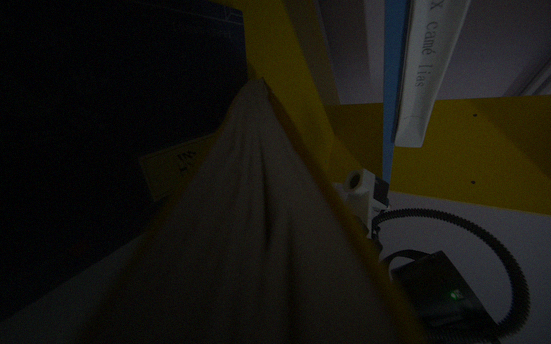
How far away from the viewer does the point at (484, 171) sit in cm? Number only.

34.1

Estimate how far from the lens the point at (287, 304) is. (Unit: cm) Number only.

8.5

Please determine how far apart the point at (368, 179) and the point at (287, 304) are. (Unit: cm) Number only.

20.3

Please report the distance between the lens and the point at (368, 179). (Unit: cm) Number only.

24.6

